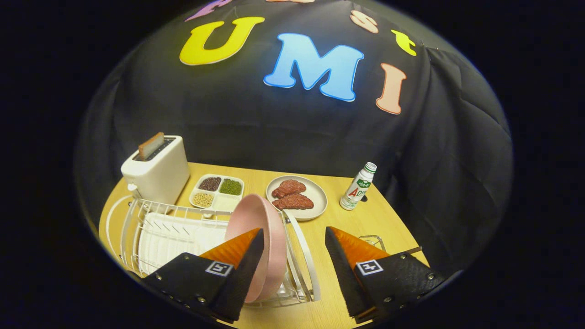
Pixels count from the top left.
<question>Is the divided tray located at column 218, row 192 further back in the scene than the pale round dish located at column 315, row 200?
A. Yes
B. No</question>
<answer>B</answer>
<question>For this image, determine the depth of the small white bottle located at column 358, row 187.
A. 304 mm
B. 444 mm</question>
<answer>B</answer>
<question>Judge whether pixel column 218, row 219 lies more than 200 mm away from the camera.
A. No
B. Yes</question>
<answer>B</answer>
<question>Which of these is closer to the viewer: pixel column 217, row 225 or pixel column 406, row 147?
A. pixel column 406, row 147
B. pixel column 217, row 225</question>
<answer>B</answer>
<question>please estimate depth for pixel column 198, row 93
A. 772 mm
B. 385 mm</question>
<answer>B</answer>
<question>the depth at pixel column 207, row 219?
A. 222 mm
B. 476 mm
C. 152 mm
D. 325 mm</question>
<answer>D</answer>
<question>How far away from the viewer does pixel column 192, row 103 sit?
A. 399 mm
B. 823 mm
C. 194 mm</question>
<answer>A</answer>
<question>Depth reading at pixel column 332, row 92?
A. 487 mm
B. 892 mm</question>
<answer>A</answer>
